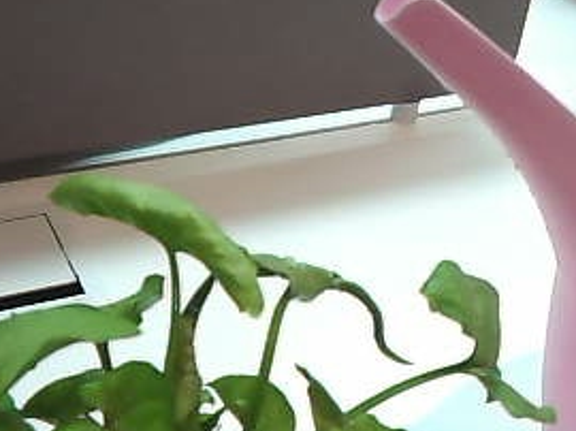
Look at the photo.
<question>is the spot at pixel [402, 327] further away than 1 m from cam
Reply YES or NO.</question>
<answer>NO</answer>
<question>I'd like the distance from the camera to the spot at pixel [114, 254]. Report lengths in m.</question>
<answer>~0.660 m</answer>
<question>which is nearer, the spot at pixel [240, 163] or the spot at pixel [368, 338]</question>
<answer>the spot at pixel [368, 338]</answer>
